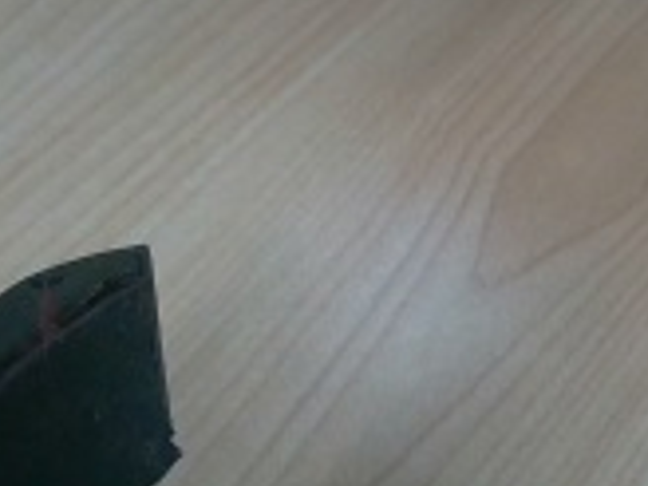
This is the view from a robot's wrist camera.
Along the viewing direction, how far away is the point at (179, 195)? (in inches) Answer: Relative to the camera, the point at (179, 195) sits at a depth of 5.9 inches.
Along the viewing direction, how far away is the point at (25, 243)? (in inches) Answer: Relative to the camera, the point at (25, 243) sits at a depth of 5.9 inches.
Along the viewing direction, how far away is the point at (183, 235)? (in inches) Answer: Relative to the camera, the point at (183, 235) sits at a depth of 5.7 inches.
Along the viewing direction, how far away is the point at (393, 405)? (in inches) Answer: Relative to the camera, the point at (393, 405) sits at a depth of 4.8 inches.
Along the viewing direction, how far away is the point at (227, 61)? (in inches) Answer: Relative to the camera, the point at (227, 61) sits at a depth of 6.7 inches.
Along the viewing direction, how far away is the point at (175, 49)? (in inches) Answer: Relative to the camera, the point at (175, 49) sits at a depth of 6.8 inches.
